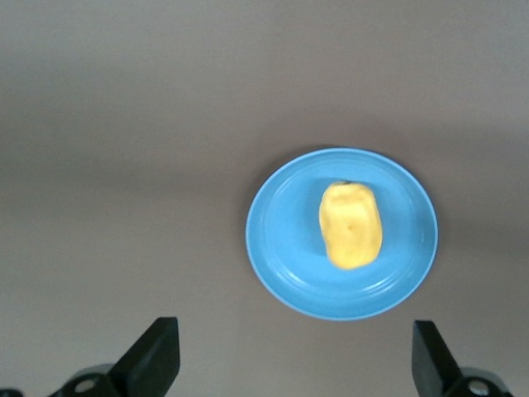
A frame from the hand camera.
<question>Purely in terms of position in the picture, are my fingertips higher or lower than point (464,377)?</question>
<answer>higher</answer>
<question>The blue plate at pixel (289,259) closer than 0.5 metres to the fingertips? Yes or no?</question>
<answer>yes</answer>
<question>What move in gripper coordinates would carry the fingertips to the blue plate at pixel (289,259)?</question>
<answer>0.027 metres left, 0.057 metres down, 0.274 metres forward</answer>
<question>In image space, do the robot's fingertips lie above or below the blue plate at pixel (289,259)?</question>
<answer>below</answer>
